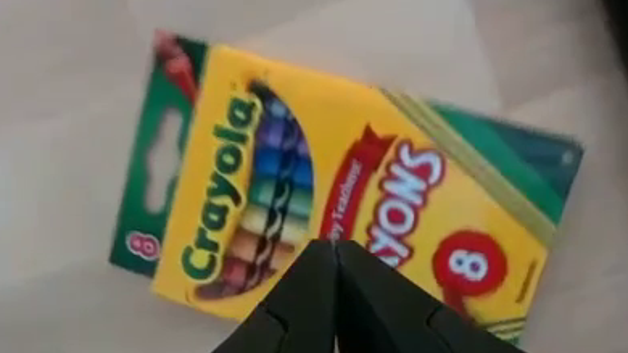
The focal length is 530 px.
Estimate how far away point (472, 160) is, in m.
0.13
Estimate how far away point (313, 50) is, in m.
0.14
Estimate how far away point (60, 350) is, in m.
0.17
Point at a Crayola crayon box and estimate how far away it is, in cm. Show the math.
Location: (329, 157)
Edge pixels: (132, 157), (543, 265)
Size in the image = sqrt((543 - 132)^2 + (265 - 157)^2) = 425 px
Real size ≈ 11.6 cm
Depth = focal length * real size / size in the image = 530 * 11.6 / 425 = 14.5 cm
